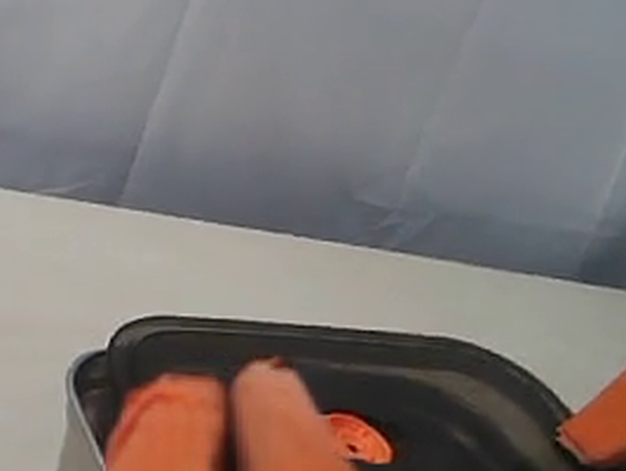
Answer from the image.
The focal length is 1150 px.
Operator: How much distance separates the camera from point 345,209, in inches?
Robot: The distance between the lens and point 345,209 is 36.3 inches.
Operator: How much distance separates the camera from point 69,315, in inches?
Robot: The distance between the lens and point 69,315 is 24.0 inches.
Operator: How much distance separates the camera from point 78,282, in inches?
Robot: The distance between the lens and point 78,282 is 25.5 inches.
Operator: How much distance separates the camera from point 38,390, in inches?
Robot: The distance between the lens and point 38,390 is 21.1 inches.
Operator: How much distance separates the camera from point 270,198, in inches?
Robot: The distance between the lens and point 270,198 is 34.8 inches.
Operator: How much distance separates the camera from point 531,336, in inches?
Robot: The distance between the lens and point 531,336 is 33.5 inches.
